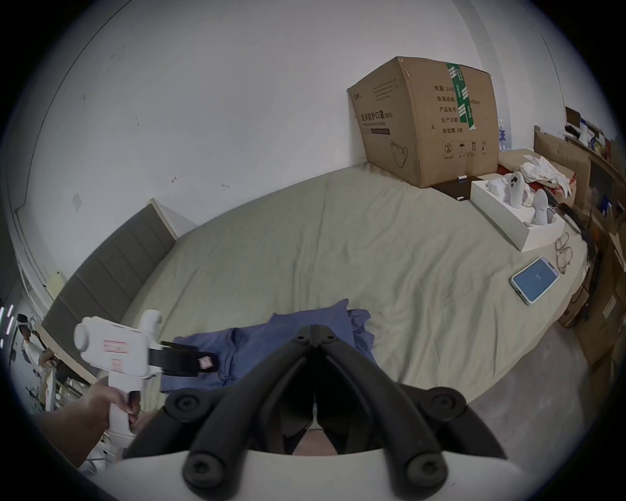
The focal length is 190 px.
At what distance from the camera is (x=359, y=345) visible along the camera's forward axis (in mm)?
249

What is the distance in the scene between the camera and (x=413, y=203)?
530 mm

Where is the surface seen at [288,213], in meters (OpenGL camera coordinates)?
(-0.103, 0.155, -0.754)

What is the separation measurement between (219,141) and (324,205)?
0.818 m

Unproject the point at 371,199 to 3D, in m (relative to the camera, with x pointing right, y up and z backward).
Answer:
(0.211, 0.184, -0.627)

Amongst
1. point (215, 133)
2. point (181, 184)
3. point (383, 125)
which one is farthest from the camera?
point (181, 184)

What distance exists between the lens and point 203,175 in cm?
101.5

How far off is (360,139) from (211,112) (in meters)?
0.943

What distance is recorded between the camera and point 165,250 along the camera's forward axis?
1039 mm

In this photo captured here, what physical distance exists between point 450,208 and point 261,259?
0.598 meters

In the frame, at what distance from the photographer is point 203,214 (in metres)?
1.162

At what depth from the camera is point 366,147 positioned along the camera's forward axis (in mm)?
1002

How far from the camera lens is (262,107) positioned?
836mm

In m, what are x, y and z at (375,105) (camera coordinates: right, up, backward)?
(0.289, 0.668, -0.652)

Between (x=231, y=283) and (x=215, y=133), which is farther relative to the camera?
(x=215, y=133)

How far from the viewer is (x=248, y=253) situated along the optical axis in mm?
591

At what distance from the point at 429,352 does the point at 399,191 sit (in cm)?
57.2

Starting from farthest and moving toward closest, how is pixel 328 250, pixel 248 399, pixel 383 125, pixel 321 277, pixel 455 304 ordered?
pixel 383 125 → pixel 328 250 → pixel 321 277 → pixel 455 304 → pixel 248 399

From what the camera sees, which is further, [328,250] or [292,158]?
[292,158]

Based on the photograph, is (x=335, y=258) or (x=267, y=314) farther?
(x=335, y=258)

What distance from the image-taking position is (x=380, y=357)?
23.6cm

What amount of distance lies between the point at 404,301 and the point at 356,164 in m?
1.040

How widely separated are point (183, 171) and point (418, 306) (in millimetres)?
1399
